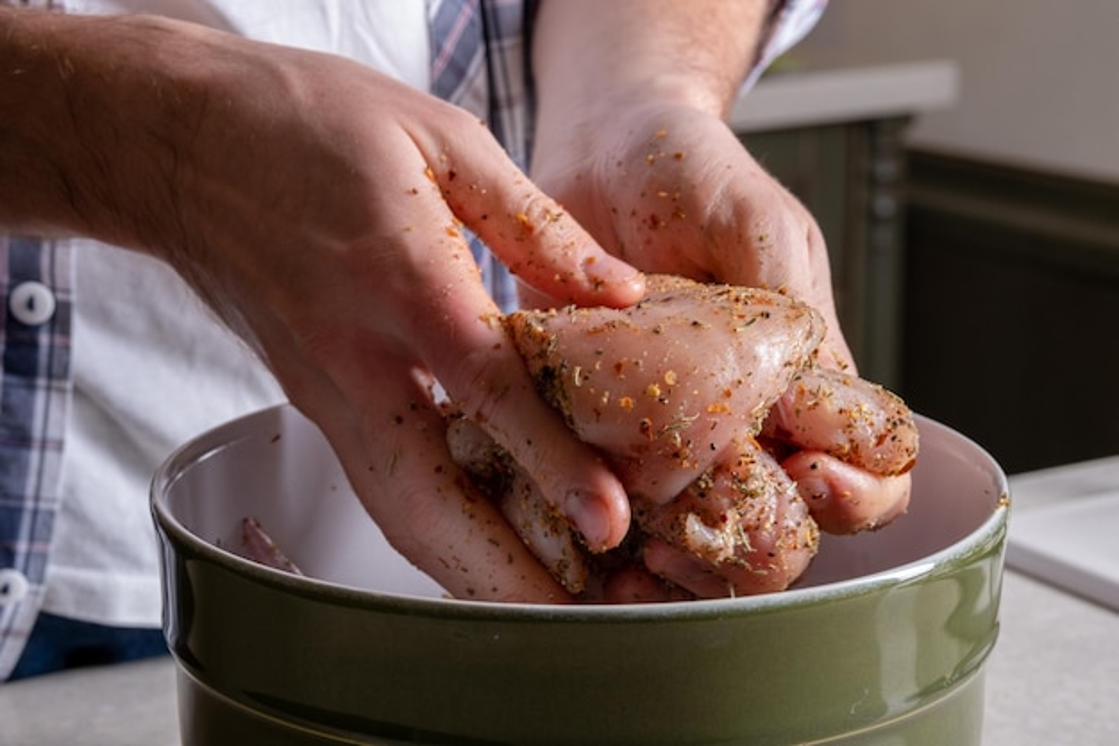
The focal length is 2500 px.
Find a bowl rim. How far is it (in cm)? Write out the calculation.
Location: (544, 612)
Edge pixels: (158, 526), (994, 541)
Size in the image = √((994 - 158)² + (541 - 526)²) = 836 px
Physical size ≈ 23.5 cm
Depth = focal length · physical size / size in the image = 2500 · 23.5 / 836 = 70.3 cm
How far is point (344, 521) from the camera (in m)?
0.901
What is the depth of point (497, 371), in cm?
75.5
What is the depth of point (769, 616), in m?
0.685
